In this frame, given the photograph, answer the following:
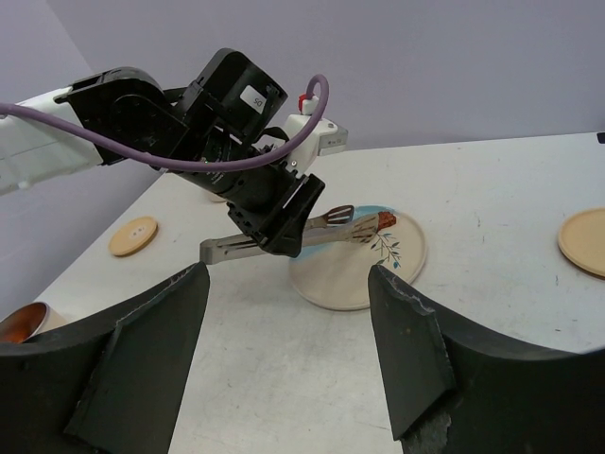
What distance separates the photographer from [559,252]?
0.456 m

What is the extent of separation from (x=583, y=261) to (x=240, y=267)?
47.9cm

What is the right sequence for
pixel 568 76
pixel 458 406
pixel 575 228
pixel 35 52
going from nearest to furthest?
pixel 458 406, pixel 575 228, pixel 568 76, pixel 35 52

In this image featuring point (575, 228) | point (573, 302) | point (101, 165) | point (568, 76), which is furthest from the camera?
point (568, 76)

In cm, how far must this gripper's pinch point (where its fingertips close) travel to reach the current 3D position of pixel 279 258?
46.8

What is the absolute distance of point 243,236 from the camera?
441mm

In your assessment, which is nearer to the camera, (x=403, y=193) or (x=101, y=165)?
(x=101, y=165)

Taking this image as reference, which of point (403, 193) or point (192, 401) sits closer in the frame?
point (192, 401)

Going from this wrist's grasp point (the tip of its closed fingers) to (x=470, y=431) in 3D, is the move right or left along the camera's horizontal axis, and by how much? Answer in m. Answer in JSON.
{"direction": "right", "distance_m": 0.036}

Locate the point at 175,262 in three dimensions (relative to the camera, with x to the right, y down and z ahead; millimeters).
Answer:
(-242, 56, 702)

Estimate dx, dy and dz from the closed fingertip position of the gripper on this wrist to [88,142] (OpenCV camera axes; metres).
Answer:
(-0.157, -0.085, 0.130)

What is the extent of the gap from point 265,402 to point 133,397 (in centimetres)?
38.0

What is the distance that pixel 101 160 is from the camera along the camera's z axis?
0.289 metres

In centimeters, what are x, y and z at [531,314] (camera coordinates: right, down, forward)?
(25.5, 9.1, 40.8)

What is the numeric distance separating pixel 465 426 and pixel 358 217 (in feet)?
1.820

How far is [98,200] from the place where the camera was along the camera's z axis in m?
0.934

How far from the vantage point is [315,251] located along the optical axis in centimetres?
58.8

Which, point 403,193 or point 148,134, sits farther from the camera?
point 403,193

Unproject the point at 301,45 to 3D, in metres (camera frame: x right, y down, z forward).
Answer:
(-0.003, -0.352, 0.694)

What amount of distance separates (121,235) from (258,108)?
633 mm

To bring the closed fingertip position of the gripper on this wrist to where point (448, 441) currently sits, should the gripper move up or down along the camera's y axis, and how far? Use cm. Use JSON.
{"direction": "down", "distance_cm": 2.6}

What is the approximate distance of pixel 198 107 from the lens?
30.5 centimetres

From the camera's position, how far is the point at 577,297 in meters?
0.406

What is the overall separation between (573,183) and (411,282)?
29.0cm

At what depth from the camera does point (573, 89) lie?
58.0cm

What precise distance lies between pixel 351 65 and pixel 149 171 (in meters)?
0.669

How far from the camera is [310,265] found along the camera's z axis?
569 mm
